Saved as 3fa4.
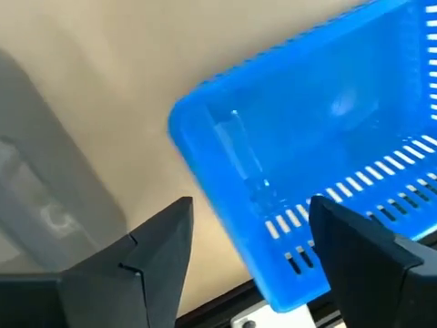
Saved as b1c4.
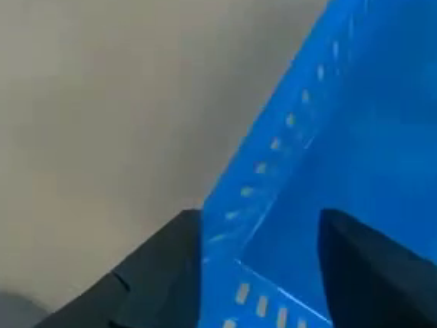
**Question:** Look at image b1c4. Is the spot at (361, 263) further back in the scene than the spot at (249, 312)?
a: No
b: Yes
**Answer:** a: No

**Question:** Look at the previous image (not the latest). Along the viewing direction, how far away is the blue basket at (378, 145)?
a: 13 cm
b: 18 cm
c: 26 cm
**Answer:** b: 18 cm

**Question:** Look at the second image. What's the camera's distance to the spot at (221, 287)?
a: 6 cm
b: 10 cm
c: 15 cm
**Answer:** c: 15 cm

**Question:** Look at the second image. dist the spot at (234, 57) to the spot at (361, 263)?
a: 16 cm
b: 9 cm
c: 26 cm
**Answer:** b: 9 cm

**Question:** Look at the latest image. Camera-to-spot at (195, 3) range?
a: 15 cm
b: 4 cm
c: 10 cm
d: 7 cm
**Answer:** a: 15 cm

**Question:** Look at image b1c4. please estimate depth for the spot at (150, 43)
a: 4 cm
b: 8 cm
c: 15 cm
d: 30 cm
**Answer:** c: 15 cm

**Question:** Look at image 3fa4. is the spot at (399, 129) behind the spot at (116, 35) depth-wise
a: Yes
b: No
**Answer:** a: Yes

